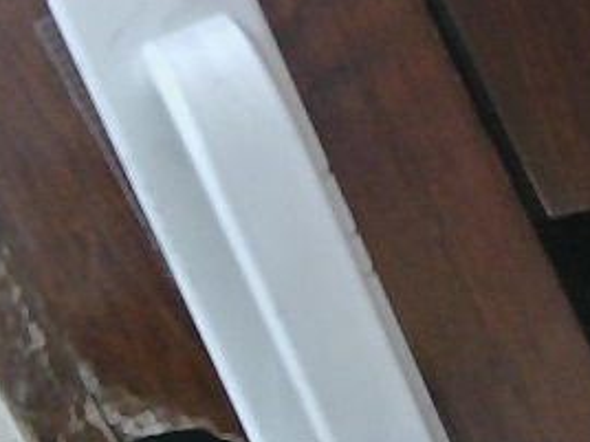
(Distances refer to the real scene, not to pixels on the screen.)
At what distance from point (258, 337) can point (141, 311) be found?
2.3 cm

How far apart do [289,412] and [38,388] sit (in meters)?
0.041

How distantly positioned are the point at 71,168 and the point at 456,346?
0.228 feet

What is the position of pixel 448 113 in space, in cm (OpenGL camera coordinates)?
(2.6, 1.8, -17.2)

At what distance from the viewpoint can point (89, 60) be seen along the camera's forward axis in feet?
0.503

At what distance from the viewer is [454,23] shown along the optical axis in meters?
0.177

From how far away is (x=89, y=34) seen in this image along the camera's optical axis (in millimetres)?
153

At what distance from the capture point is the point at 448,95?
0.172 meters

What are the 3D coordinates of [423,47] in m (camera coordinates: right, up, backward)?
(0.021, 0.029, -0.171)

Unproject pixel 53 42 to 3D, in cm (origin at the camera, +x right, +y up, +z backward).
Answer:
(-3.7, 2.8, -16.2)

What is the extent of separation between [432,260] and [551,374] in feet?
0.096

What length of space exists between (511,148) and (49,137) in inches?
3.07

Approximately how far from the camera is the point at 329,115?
16.9cm

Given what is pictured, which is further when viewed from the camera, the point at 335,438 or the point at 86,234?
the point at 86,234

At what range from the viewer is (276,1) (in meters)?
0.167

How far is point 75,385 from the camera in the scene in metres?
0.166

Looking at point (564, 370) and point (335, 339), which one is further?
point (564, 370)

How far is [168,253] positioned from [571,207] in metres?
0.073

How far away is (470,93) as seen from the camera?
178 mm

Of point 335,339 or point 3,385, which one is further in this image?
point 3,385

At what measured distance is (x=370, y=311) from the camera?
0.143 m
